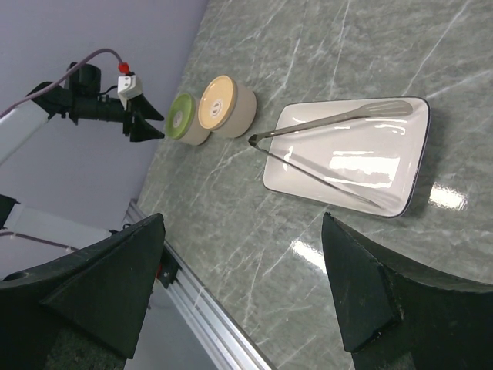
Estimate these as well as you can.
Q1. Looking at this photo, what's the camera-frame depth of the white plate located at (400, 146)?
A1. 37.7 cm

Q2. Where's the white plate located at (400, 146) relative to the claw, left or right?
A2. right

